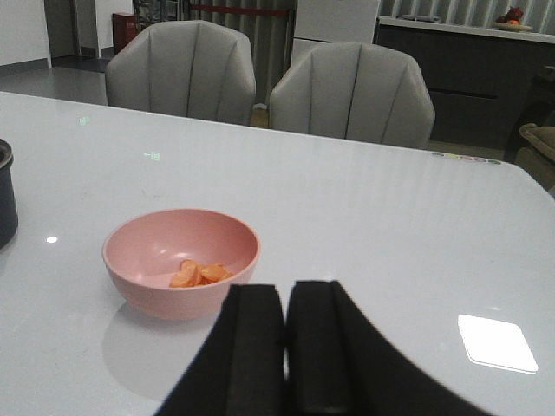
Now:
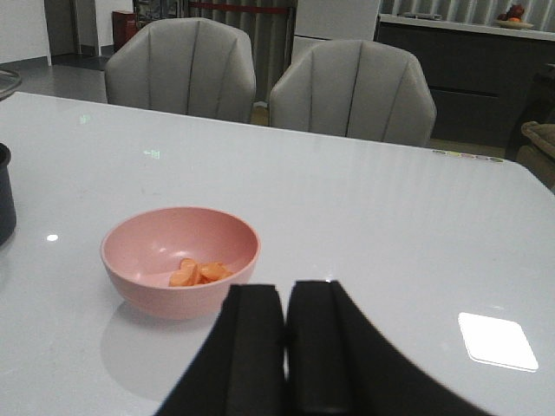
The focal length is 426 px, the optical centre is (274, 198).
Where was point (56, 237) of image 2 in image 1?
[56, 238]
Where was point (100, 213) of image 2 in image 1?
[101, 215]
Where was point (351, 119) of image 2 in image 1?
[350, 121]
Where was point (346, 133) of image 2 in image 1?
[345, 136]
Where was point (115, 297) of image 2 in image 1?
[117, 298]
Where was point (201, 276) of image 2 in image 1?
[202, 277]
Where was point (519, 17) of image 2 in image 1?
[518, 20]
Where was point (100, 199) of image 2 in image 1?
[101, 201]
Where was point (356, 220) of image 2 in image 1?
[356, 222]
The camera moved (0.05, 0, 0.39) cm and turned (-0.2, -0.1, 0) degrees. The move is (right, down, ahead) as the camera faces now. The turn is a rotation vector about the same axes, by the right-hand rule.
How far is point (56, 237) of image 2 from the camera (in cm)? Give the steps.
Match in image 1: (56, 238)
Lens distortion: small
Without the rotation = (56, 238) rotated by (0.2, 0.1, 0) degrees = (57, 236)
Parallax in x = 57 - 56 = 1 px, too small to triangulate
Depth by eye: about 46.8 cm
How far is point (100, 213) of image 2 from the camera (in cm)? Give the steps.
Match in image 1: (101, 215)
Lens distortion: small
Without the rotation = (101, 215) rotated by (0.2, 0.1, 0) degrees = (102, 213)
Parallax in x = 102 - 100 = 2 px, too small to triangulate
Depth by eye: about 52.4 cm
